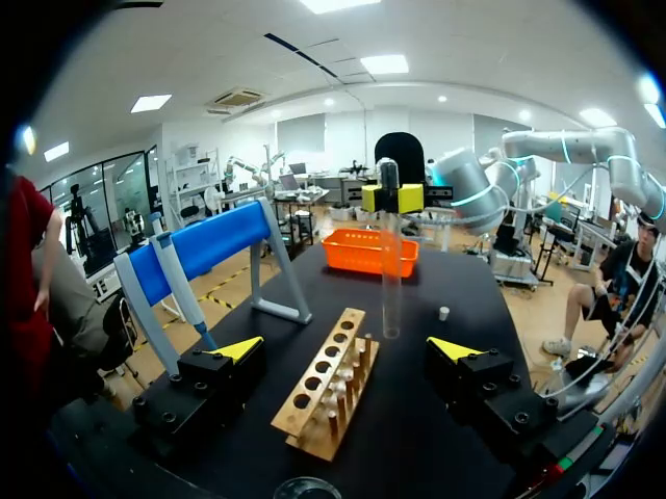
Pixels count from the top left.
(1) What's the distance from my viewpoint to the blue stand seen at 209,244 (m)? A rough figure will do. Answer in a sentence.
Solution: The blue stand seen at 209,244 sits about 0.3 metres away.
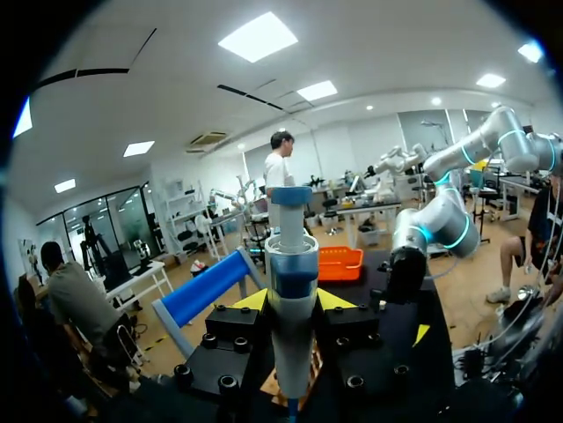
(2) What's the distance from my viewpoint to pixel 233,102 (m)? A rough figure will do. Answer in a sentence.
Solution: Pixel 233,102 sits about 2.4 metres away.
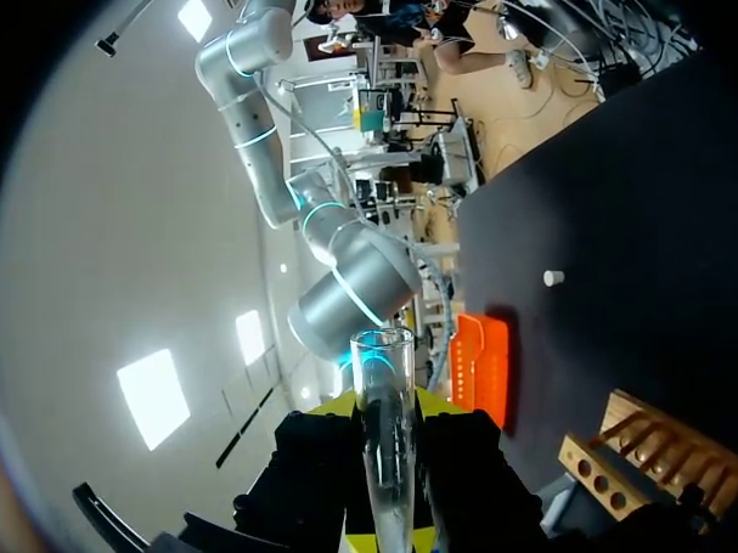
(3) What's the distance from my viewpoint to pixel 514,123 (m)? A rough figure will do. Answer in a sentence.
Solution: Pixel 514,123 sits about 1.3 metres away.
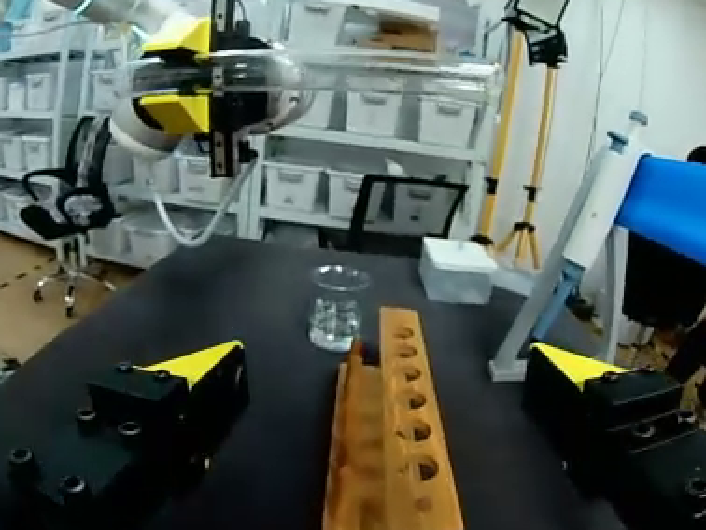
(4) What's the distance from my viewpoint to the rack seen at 393,458 (m)? A rough figure will do. Answer in a sentence.
Solution: The rack seen at 393,458 sits about 0.2 metres away.
